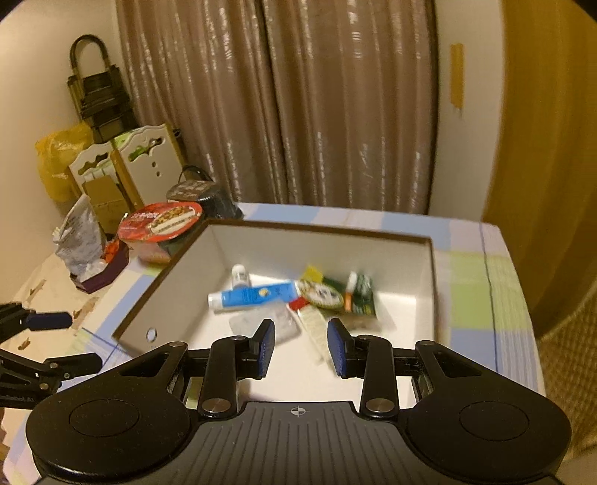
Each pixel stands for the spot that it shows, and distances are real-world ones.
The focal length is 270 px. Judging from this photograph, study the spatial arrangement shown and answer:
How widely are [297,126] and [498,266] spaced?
125.2 centimetres

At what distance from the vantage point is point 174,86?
1344 millimetres

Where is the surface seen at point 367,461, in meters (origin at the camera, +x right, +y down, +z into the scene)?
(0.013, 0.038, 0.040)

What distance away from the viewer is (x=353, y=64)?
3.507 feet

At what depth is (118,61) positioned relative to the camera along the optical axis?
126.2cm

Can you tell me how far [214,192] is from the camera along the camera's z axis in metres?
0.566

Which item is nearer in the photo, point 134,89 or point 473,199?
point 473,199

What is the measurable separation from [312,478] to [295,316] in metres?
0.368

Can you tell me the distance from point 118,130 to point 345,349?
2.089 meters

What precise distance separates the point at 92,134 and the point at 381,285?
1.661 meters

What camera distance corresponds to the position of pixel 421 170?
4.174 feet

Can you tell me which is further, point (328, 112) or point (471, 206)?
point (328, 112)

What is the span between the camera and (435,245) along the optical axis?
0.487m

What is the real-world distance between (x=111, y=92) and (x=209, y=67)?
32.74 inches

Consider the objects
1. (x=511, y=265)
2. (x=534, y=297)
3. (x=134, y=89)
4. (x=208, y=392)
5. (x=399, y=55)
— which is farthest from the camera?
(x=134, y=89)

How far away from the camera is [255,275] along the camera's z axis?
484 mm

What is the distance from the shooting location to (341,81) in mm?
1165

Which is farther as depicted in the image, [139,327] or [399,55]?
[399,55]

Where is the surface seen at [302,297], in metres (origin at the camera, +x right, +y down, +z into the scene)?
(0.005, 0.057, 0.406)

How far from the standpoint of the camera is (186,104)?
1.395m

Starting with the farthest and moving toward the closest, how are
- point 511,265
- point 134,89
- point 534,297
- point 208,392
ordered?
1. point 134,89
2. point 534,297
3. point 511,265
4. point 208,392

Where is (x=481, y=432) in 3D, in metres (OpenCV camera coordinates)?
(0.039, 0.037, 0.041)

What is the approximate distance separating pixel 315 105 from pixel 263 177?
552mm
